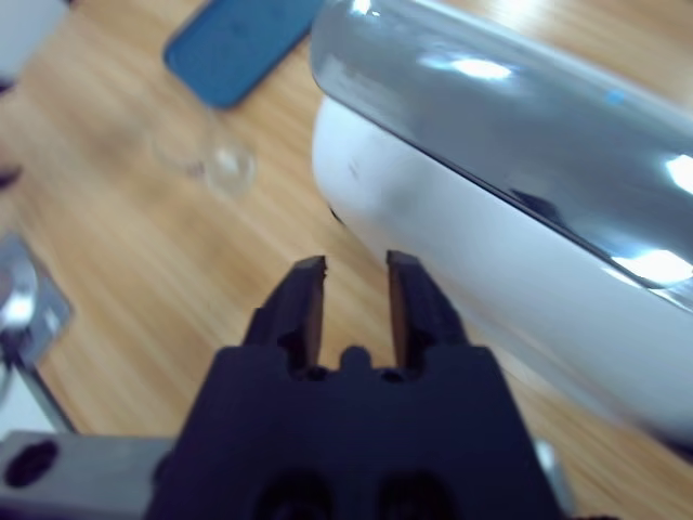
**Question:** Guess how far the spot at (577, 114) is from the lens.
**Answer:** 10.5 centimeters.

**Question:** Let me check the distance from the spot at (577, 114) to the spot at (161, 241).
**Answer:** 43.0 centimeters.

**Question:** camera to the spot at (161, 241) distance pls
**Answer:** 39.9 centimeters.

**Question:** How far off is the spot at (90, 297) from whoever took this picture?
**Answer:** 40.7 centimeters.

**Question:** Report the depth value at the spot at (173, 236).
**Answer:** 39.6 centimeters.

